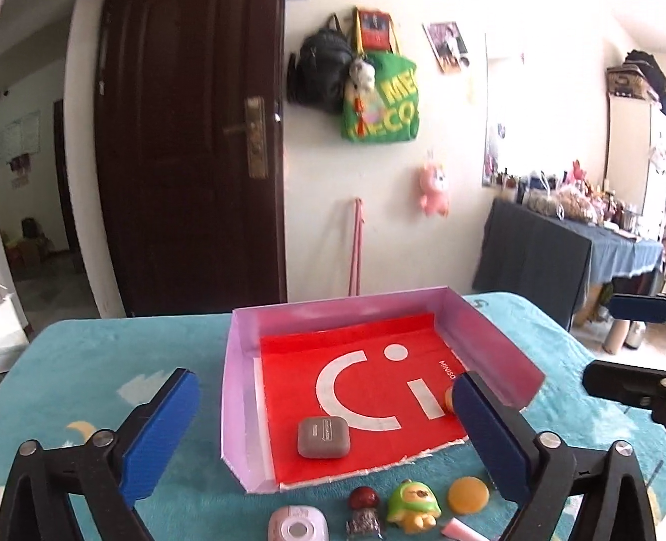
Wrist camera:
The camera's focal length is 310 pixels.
Q1. How much distance separates the camera from the dark side table at pixel (537, 261)?
Options: 116 cm | 64 cm | 209 cm
A1. 116 cm

Q2. Please report the distance between the lens and the red floor at pixel (291, 382).
Options: 65 cm | 18 cm | 34 cm
A2. 34 cm

Q3. Compare the depth of the red-capped bottle at pixel (364, 512) and the grey eye-shadow case at pixel (323, 436); which is closer to the camera?
Options: the red-capped bottle | the grey eye-shadow case
A3. the red-capped bottle

Q4. Is the orange disc at pixel (467, 494) nearer the camera than the surface at (548, 313), or is it the reverse?
Options: the orange disc at pixel (467, 494) | the surface at (548, 313)
A4. the orange disc at pixel (467, 494)

Q5. camera to the surface at (415, 442) longer than camera to the green toy at pixel (413, 506)?
Options: Yes | No
A5. Yes

Q6. depth from camera for the dark door at pixel (197, 140)
Options: 36 cm | 56 cm | 88 cm
A6. 88 cm

Q7. How far back from the lens is the surface at (120, 293)?
Options: 179 cm | 77 cm | 118 cm | 51 cm
A7. 118 cm

Q8. Let me know the depth of the surface at (163, 123).
Options: 325 cm | 86 cm | 167 cm
A8. 86 cm

